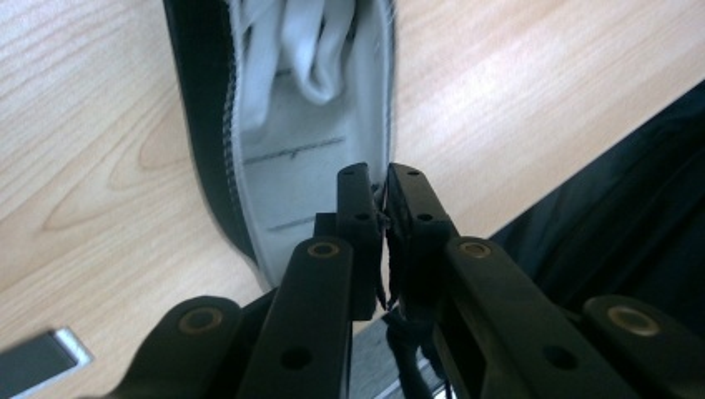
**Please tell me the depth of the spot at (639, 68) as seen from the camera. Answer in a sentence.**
That's 19.0 cm.

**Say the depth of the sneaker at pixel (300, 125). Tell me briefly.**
15.3 cm from the camera.

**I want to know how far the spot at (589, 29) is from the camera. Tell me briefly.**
Maybe 17.8 cm.

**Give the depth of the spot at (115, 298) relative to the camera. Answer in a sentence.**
The depth is 16.0 cm.

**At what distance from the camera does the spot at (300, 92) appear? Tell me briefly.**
14.8 cm or so.

